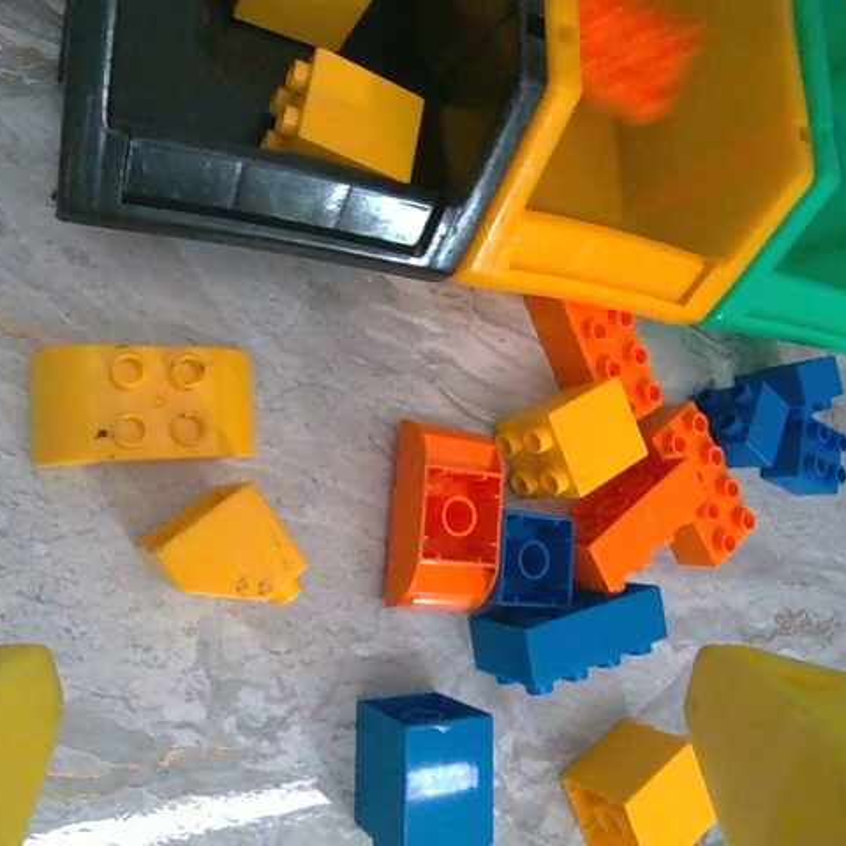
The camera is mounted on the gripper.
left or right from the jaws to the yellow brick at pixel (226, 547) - left
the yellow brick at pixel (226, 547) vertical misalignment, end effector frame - down by 3.6 cm
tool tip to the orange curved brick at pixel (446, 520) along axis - 12.5 cm
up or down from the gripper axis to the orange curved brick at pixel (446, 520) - down
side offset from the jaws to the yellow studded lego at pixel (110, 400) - left by 7.0 cm
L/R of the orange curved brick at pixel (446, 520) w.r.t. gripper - right
